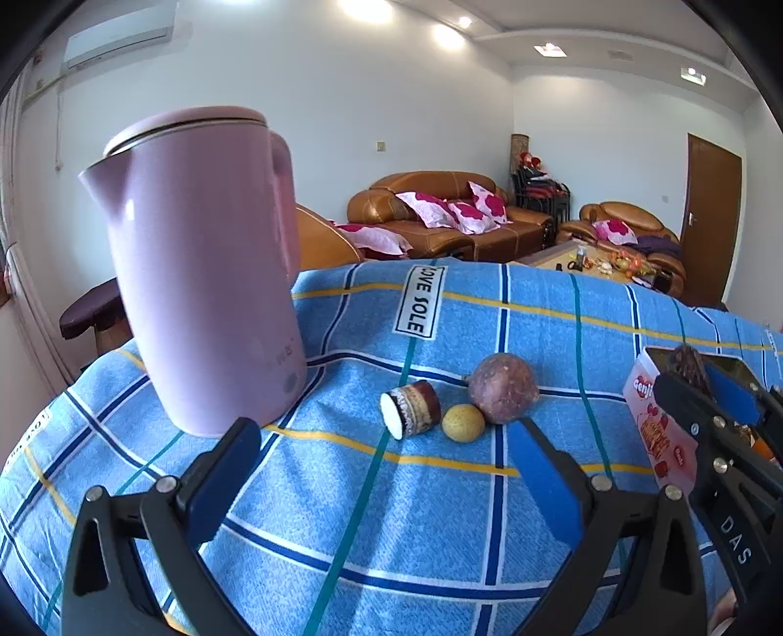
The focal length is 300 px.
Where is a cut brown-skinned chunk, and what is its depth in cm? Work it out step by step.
Pixel: (411, 410)
Edge pixels: (383, 419), (438, 399)
Size in the image = √((438 − 383)² + (419 − 399)²) = 59 px
True size ≈ 3.9 cm
Distance from the camera = focal length × true size ÷ size in the image = 300 × 3.9 ÷ 59 = 19.8 cm
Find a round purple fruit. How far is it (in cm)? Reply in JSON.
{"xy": [503, 388], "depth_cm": 17.5}
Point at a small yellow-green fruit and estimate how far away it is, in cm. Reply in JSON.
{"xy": [463, 422], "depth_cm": 17.7}
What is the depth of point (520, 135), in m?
3.243
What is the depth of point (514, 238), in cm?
226.0
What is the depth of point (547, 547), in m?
0.111
